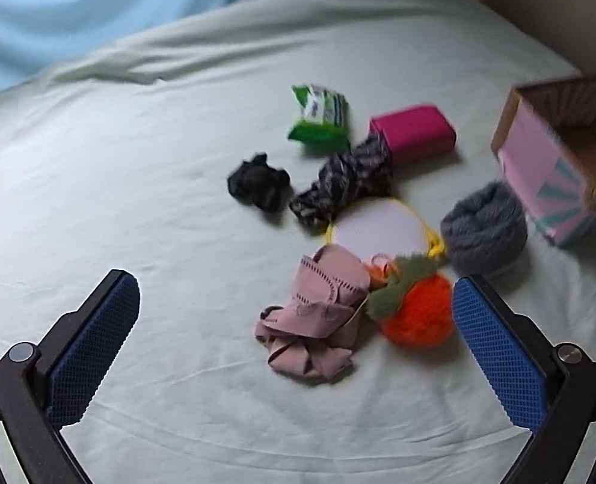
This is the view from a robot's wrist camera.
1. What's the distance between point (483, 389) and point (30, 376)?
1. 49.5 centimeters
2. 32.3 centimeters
2. 32.3 centimeters
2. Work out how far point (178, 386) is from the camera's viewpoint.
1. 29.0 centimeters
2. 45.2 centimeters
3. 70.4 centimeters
1. 29.0 centimeters
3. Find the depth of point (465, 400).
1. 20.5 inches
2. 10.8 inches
2. 10.8 inches
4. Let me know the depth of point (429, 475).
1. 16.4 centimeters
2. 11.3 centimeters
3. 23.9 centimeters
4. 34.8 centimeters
3. 23.9 centimeters
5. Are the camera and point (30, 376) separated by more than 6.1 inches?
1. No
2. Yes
1. No
